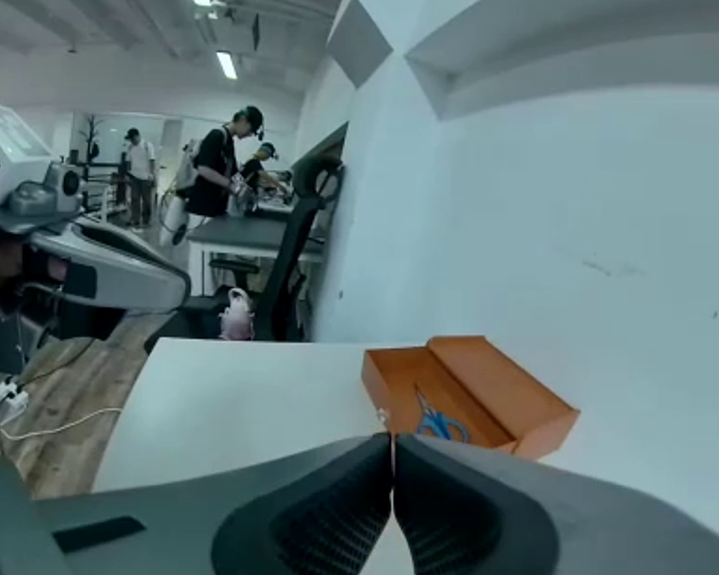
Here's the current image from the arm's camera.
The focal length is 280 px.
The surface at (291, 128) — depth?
472.9 centimeters
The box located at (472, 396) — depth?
39.5 centimeters
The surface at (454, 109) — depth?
74.7 centimeters
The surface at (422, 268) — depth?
85.3 centimeters
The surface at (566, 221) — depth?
40.5 centimeters
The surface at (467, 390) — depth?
41.3 centimeters
